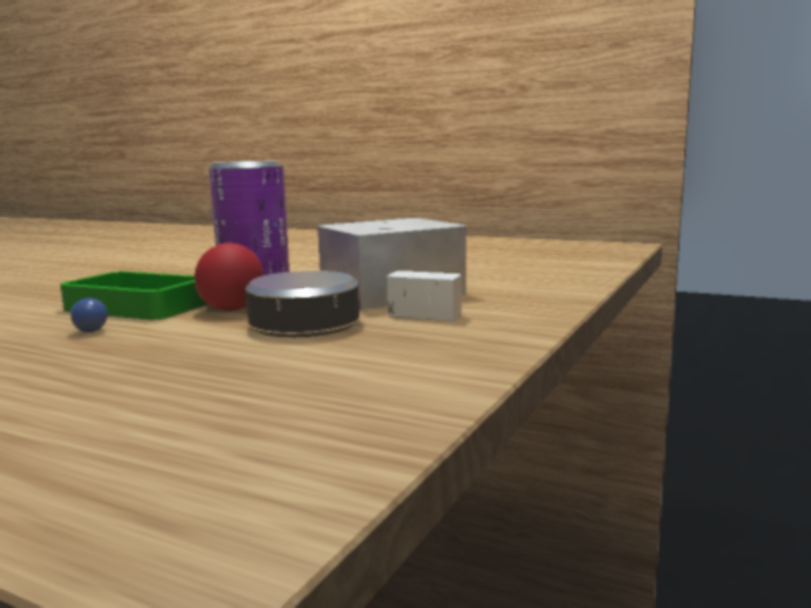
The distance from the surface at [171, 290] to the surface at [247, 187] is 11 centimetres.
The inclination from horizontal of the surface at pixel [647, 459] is 90 deg.
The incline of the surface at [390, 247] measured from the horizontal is 90 deg.
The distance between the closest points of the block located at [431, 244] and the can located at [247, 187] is 3 centimetres.
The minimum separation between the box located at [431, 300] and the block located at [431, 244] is 2 centimetres.
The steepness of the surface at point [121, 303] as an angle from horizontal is 90 deg.
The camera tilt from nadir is 77 deg.
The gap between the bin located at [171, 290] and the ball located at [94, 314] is 3 centimetres.
